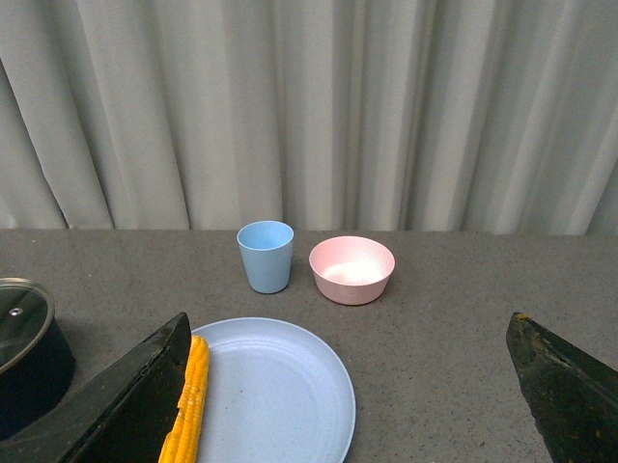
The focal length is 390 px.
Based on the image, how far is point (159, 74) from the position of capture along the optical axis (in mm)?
576

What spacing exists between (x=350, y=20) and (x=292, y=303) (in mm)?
418

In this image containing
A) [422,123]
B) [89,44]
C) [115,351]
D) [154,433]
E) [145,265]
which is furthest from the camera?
[422,123]

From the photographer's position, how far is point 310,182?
678 millimetres

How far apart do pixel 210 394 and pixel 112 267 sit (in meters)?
0.32

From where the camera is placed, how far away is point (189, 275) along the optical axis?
587mm

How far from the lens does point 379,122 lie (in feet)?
2.08

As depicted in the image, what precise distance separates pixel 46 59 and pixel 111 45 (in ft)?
0.34

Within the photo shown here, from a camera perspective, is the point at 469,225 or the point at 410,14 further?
the point at 469,225

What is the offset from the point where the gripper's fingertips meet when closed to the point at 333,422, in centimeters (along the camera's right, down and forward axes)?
(1.5, 15.5, 26.3)

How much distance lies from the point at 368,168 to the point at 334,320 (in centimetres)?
30.4

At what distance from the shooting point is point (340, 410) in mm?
370

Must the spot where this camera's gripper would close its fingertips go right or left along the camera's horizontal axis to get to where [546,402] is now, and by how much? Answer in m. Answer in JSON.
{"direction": "right", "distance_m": 0.045}

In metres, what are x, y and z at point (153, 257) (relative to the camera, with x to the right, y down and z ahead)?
(-0.258, 0.034, 0.633)

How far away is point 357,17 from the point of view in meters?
0.56

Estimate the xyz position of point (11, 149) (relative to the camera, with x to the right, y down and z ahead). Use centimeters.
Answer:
(-48.6, -14.1, 62.0)

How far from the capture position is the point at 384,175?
2.206 feet

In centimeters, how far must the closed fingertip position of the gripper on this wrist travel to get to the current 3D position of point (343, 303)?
43.3

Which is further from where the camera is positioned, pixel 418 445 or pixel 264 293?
pixel 264 293

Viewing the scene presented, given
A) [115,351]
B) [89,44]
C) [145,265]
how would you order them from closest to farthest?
1. [115,351]
2. [89,44]
3. [145,265]

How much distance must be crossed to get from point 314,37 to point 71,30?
350 mm

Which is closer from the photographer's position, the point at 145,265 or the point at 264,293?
the point at 264,293

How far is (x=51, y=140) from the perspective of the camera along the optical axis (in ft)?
1.96

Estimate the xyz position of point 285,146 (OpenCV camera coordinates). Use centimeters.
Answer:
(-4.2, -15.5, 65.9)

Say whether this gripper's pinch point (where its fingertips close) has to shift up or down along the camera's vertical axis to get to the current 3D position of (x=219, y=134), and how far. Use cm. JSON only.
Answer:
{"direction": "up", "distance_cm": 18.6}

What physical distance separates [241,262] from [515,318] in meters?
0.55

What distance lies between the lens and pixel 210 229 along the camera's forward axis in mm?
716
